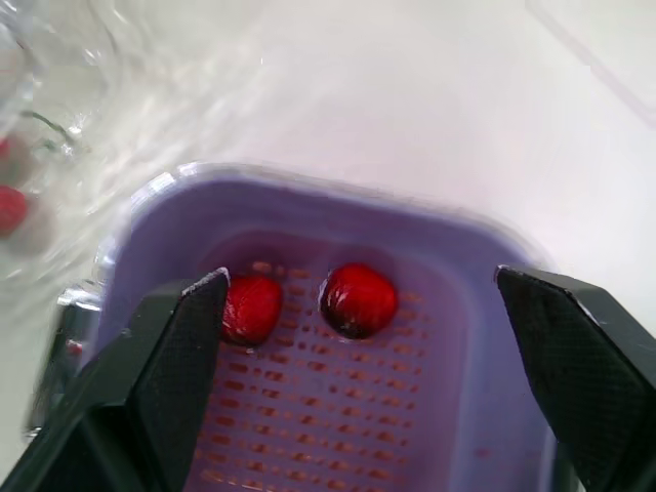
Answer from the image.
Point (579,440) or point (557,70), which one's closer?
point (579,440)
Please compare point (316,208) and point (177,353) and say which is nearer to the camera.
point (177,353)
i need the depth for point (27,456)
2.0 inches
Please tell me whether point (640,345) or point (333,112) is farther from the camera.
point (333,112)
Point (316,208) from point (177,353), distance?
3.2 inches
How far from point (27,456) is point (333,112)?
7.6 inches
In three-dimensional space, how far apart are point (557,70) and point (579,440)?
8.4 inches
